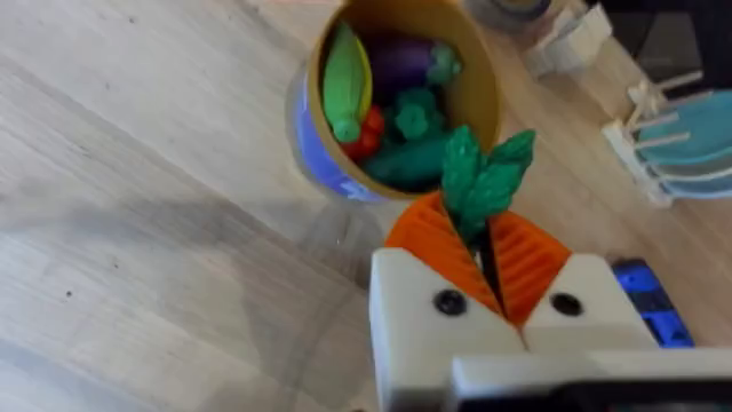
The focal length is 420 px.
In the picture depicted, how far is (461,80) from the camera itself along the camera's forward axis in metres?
0.333

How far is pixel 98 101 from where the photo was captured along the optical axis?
0.294 m

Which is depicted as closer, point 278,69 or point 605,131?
point 278,69

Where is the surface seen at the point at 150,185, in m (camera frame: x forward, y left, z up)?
(0.300, 0.153, 0.017)

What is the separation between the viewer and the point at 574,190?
0.470 metres

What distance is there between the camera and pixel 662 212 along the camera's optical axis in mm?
524

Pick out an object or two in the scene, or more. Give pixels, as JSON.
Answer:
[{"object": "vegetable", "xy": [482, 177]}]

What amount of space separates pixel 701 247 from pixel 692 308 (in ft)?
0.278

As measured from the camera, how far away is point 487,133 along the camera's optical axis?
31.5 cm

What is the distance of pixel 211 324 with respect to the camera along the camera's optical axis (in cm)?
30.2

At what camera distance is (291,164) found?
344 millimetres

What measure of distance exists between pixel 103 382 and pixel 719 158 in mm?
590

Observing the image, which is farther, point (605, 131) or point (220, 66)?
point (605, 131)

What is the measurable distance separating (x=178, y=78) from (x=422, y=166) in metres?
0.197

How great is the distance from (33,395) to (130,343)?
0.189 feet

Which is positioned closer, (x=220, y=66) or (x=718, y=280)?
(x=220, y=66)

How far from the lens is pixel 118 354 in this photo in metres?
0.277

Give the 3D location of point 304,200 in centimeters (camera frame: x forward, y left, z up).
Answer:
(34.4, 4.8, 0.8)
